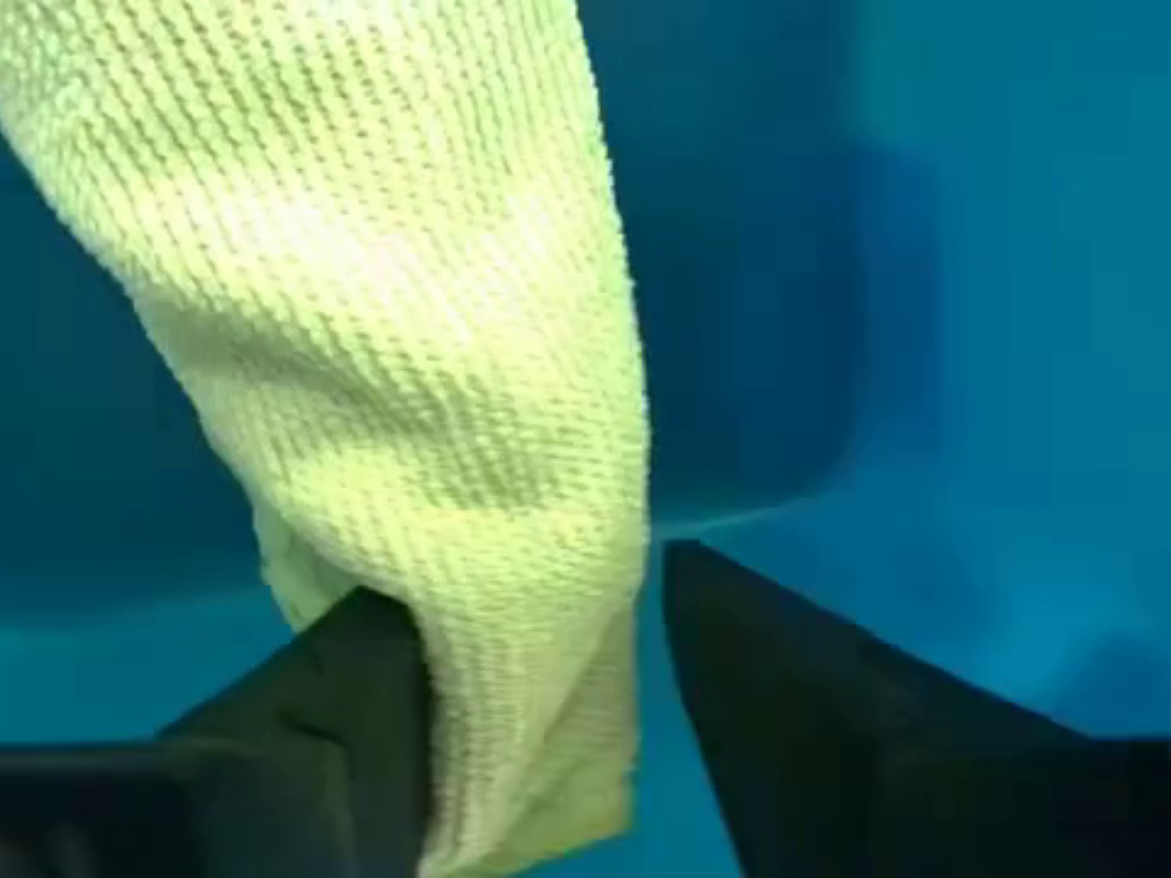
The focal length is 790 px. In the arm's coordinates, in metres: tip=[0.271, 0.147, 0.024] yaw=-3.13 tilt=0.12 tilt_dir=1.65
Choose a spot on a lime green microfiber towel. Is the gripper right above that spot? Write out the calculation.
Lime green microfiber towel: at (318, 162)
Where the gripper would land: (581, 576)
Offset right in the image: about -0.027 m
Offset up in the image: about 0.056 m
Image right, in the arm's axes = (cos(yaw), sin(yaw)) = (cos(-3.13), sin(-3.13)) = (-1.000, -0.012)
Image up, in the arm's axes = (-sin(yaw), cos(yaw)) = (0.012, -1.000)
Move = offset right * image right + offset up * image up = -0.027 * (-1.000, -0.012) + 0.056 * (0.012, -1.000) = (0.028, -0.056) m
Goal = tip + move = (0.271, 0.147) + (0.028, -0.056) = (0.299, 0.091) m
Distance to move = sqrt(0.028^2 + (-0.056)^2) = 0.063 m
Lined up (within 0.02 m)? 0.063 >= 0.02, so no
